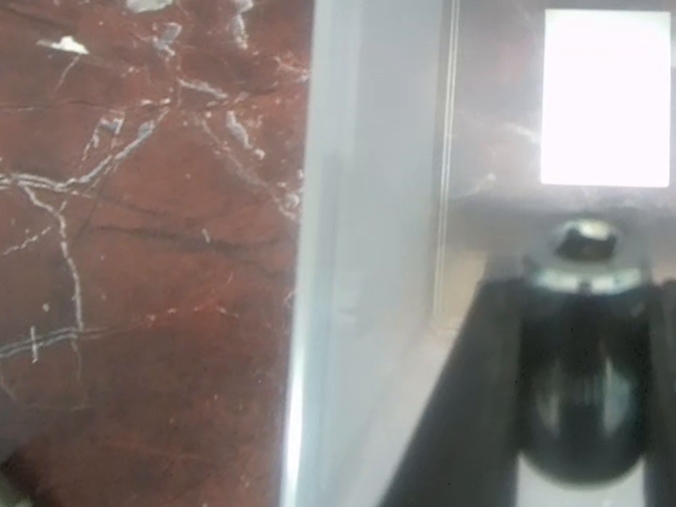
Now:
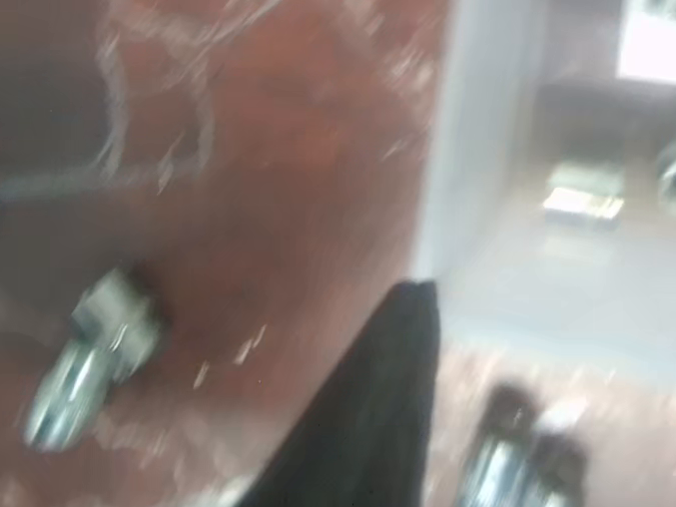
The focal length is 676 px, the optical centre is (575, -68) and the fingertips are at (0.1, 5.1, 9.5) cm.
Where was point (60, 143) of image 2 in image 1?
out of view
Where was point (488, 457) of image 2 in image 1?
out of view
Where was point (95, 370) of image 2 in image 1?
out of view
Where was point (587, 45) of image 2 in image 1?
[502, 152]
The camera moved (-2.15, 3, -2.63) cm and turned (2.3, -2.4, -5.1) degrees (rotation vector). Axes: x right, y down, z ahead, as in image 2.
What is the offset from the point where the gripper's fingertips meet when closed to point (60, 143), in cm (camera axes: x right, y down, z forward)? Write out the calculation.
In image 1: out of view, so can't triangulate
Depth by eye: about 22.5 cm
Right of the camera: about -17.2 cm
Down from the camera: about 6.6 cm
Offset = (right, down, depth) - fingertips = (-17.2, 6.6, 22.5) - (0.1, 5.1, 9.5) = (-17.3, 1.5, 13.0) cm
Would closing now pinch that exact spot? no
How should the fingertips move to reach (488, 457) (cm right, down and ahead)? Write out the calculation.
In image 1: out of view, so can't triangulate
Depth by eye: about 19.6 cm
Right of the camera: about -2.5 cm
Down from the camera: about 14.2 cm
Offset = (right, down, depth) - fingertips = (-2.5, 14.2, 19.6) - (0.1, 5.1, 9.5) = (-2.6, 9.1, 10.1) cm
Would closing now pinch that exact spot? no
